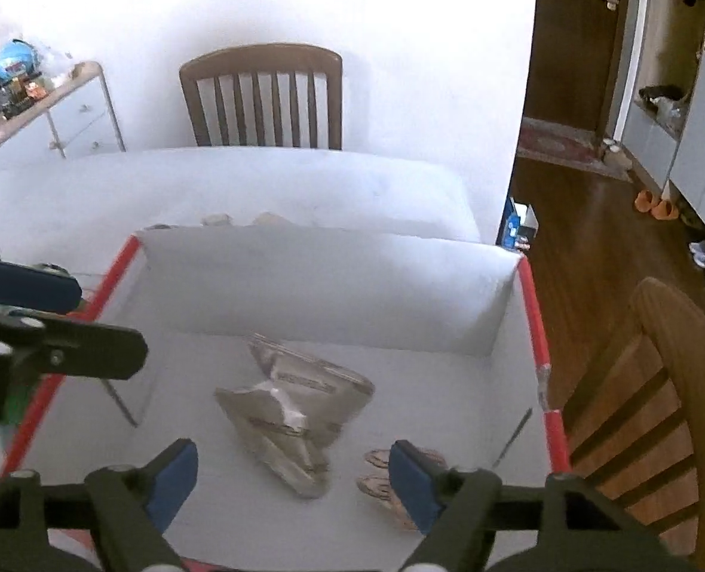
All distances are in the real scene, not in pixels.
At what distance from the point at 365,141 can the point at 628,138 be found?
2.166 meters

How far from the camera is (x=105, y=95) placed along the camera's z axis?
1.231m

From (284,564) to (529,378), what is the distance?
18.9cm

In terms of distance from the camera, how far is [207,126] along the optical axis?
48.99 inches

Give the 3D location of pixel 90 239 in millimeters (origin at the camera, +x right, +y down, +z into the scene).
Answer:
(-330, -69, 497)

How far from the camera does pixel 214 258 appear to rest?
32.2 cm

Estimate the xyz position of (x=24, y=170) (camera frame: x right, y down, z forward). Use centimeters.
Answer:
(-63.1, -25.6, 68.6)

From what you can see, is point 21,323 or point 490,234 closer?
point 21,323

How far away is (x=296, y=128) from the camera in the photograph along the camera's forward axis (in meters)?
1.280

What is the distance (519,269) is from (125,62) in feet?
4.628

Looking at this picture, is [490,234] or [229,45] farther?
[490,234]

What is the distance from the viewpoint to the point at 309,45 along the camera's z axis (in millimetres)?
1090

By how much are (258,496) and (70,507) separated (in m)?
0.224

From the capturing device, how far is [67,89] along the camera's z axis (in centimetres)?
105.5

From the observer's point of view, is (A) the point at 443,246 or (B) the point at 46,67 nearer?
(A) the point at 443,246

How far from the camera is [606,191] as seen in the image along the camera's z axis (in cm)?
217.2

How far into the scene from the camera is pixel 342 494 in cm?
27.5

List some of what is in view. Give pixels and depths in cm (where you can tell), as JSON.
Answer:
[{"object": "whole box", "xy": [318, 290], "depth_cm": 33.4}, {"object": "crumpled silver foil packet", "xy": [294, 408], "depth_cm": 28.4}, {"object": "sideboard", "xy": [25, 116], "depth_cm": 91.9}, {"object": "small cartoon rabbit-face toy", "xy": [378, 486]}]
